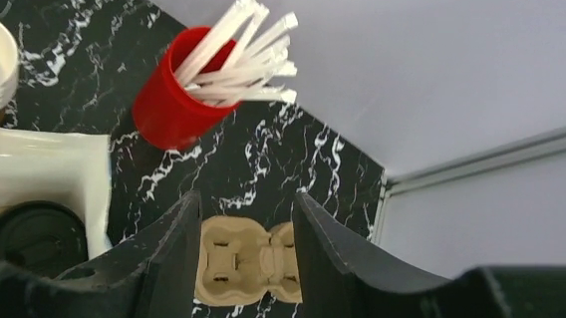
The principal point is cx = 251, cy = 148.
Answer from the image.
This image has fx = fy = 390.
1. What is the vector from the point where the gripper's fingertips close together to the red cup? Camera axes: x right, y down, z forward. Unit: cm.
-9.5, -5.5, 32.3
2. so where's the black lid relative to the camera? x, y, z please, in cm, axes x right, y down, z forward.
-17.8, 7.4, 32.5
